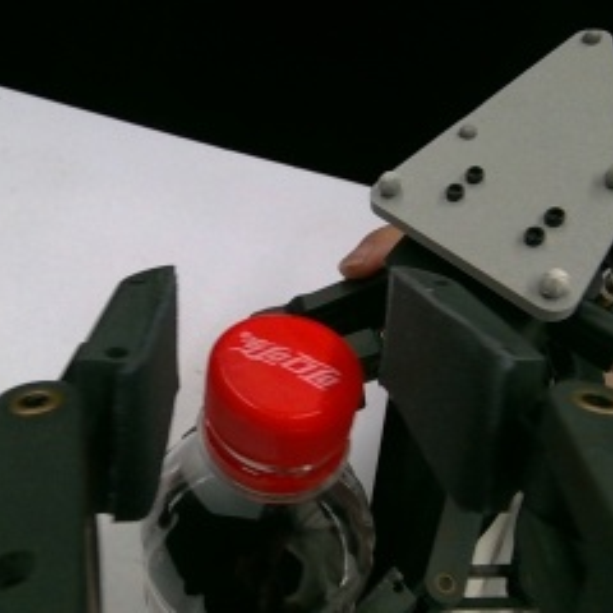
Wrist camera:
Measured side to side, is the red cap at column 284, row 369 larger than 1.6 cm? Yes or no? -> Yes
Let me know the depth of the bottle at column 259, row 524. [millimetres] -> 115
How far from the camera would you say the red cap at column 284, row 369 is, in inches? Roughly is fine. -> 4
